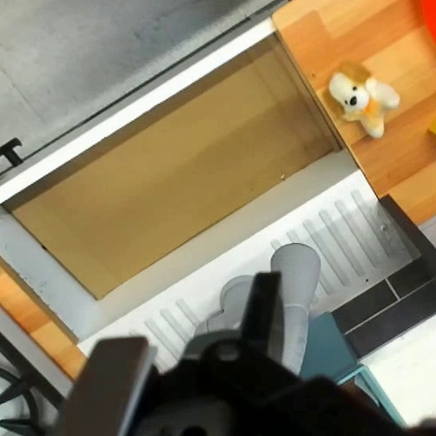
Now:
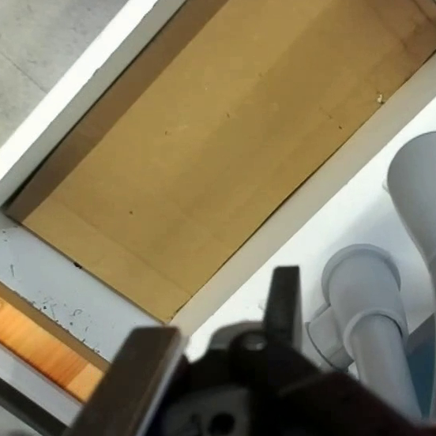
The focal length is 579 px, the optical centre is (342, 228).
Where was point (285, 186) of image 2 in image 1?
[207, 219]
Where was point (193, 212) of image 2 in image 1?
[138, 225]
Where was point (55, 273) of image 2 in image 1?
[31, 252]
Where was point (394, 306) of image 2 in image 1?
hidden
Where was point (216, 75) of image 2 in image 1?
[176, 140]
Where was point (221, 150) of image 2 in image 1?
[168, 188]
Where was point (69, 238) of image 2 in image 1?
[43, 227]
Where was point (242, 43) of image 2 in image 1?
[199, 124]
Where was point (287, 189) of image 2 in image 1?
[208, 221]
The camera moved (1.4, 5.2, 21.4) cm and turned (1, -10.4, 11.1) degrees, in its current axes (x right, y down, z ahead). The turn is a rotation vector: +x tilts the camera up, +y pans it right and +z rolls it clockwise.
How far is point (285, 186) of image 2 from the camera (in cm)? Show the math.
Match in image 1: (207, 219)
Lens distortion: small
Without the rotation = (207, 219) rotated by (-1, 10.4, -11.1) degrees = (316, 245)
Parallax in y = 245 - 186 = 59 px
Pixels from centre = 245 - 228 = 17 px
Depth = (focal length * move down - pixels from centre * move ahead) / parallax = (579 * 5.2 - 17 * 21.4) / 59 = (3010.8 - 363.8) / 59 = 2647 / 59 = 44.9 cm
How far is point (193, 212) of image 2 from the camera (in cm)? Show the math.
Match in image 1: (138, 225)
Lens distortion: small
Without the rotation = (138, 225) rotated by (-1, 10.4, -11.1) degrees = (254, 263)
Parallax in x = 254 - 193 = 61 px
Pixels from centre = 254 - 342 = -88 px
Depth = (focal length * move right - pixels from centre * move ahead) / parallax = (579 * 1.4 - (-88) * 21.4) / 61 = (810.6 - (-1883.2)) / 61 = 2693.8 / 61 = 44.2 cm
